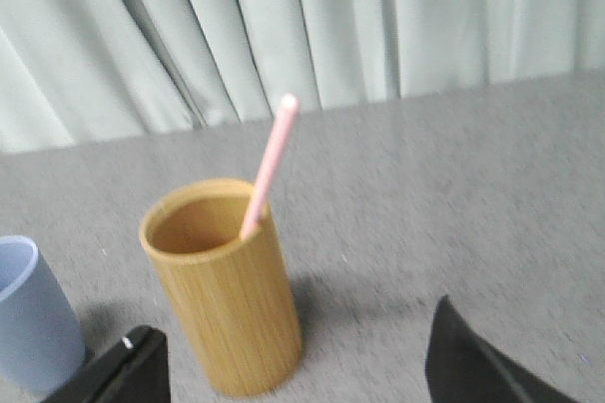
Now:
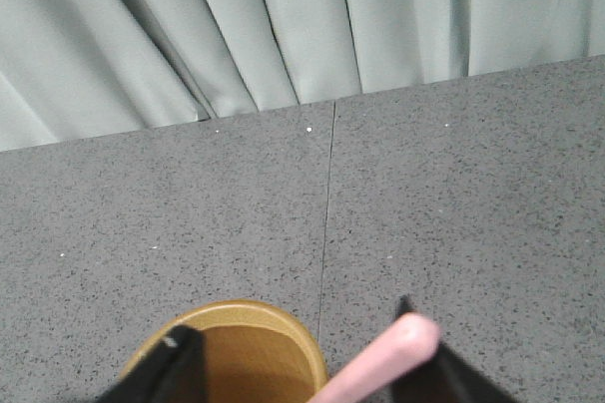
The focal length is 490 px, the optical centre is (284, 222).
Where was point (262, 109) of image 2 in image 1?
[243, 120]
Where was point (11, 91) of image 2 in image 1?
[41, 100]
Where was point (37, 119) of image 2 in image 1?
[59, 124]
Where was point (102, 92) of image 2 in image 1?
[115, 103]
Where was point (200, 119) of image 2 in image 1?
[193, 127]
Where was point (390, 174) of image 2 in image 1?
[337, 160]
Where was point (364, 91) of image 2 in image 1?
[323, 108]
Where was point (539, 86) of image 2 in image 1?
[450, 103]
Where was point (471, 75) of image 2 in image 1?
[403, 97]
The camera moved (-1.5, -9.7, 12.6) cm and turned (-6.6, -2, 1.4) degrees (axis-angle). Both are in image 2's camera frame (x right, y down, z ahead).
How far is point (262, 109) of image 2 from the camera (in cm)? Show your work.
Same point in image 1: (243, 120)
Lens distortion: small
Corrected for the turn = (243, 120) rotated by (6.6, 2, -1.4) degrees = (256, 61)
Shift in y = 61 - 109 = -48 px
Pixels from centre = 61 - 222 = -161 px
Depth = (focal length × move down - pixels from centre × move ahead) / shift = (490 × (-9.7) - (-161) × 12.6) / (-48) = (-4753 - (-2028.6)) / (-48) = -2724.4 / (-48) = 56.8 cm
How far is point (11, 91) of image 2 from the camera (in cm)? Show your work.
Same point in image 1: (41, 100)
Lens distortion: small
Corrected for the turn = (41, 100) rotated by (6.6, 2, -1.4) degrees = (50, 47)
Shift in y = 47 - 91 = -44 px
Pixels from centre = 47 - 222 = -175 px
Depth = (focal length × move down - pixels from centre × move ahead) / shift = (490 × (-9.7) - (-175) × 12.6) / (-44) = (-4753 - (-2205)) / (-44) = -2548 / (-44) = 57.9 cm
